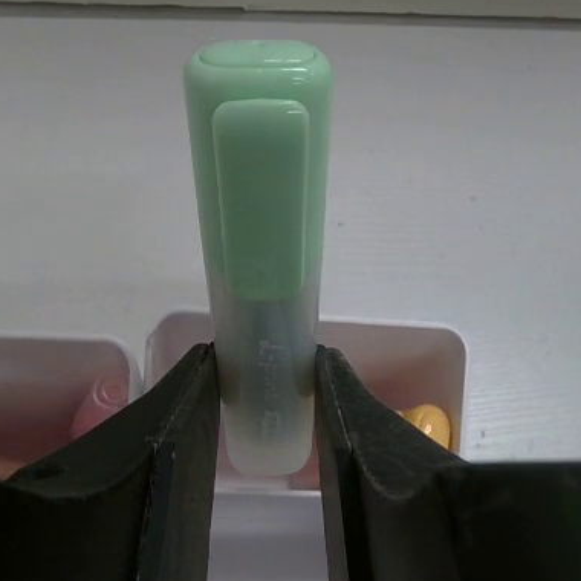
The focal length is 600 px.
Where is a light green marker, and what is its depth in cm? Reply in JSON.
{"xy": [256, 94], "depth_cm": 9.1}
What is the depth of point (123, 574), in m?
0.062
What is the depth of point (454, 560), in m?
0.034
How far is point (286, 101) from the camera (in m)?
0.092
